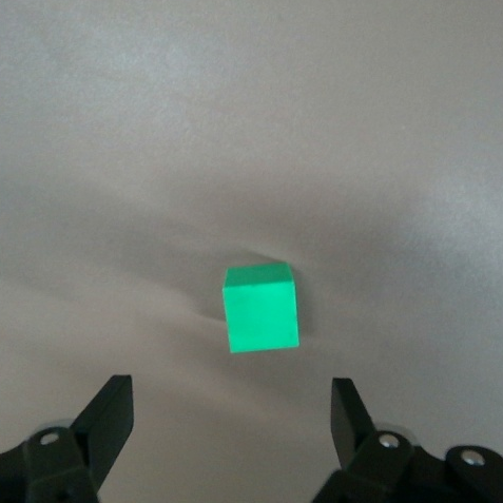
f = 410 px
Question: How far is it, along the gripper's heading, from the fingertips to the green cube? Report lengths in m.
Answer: 0.022 metres

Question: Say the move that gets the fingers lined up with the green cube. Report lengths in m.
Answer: 0.011 metres right, 0.043 metres up

